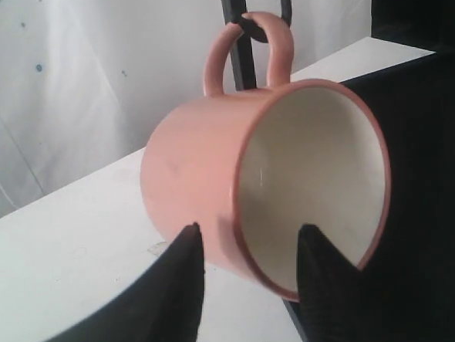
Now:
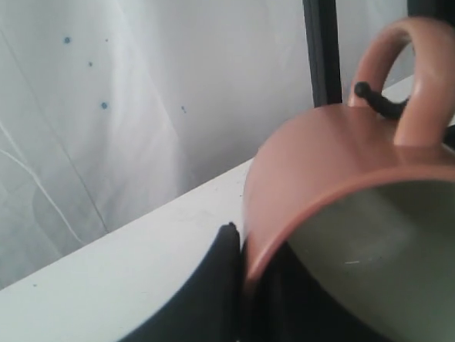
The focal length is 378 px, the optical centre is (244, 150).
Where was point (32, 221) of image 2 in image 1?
out of view
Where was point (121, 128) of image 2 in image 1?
[57, 92]
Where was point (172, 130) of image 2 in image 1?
[111, 96]
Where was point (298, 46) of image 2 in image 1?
hidden
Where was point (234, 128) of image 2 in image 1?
[175, 96]
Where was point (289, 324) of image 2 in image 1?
on the gripper
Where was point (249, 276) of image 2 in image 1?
on the gripper
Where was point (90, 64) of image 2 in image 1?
[23, 25]
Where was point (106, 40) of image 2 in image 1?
[39, 0]
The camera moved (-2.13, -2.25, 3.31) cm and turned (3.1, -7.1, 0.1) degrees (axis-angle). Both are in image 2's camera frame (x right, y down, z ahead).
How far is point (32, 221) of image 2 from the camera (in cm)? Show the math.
Same point in image 1: out of view, so can't triangulate
Depth ≈ 58.8 cm
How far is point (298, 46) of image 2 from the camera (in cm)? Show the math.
Same point in image 1: hidden, so can't triangulate
Depth ≈ 70.1 cm
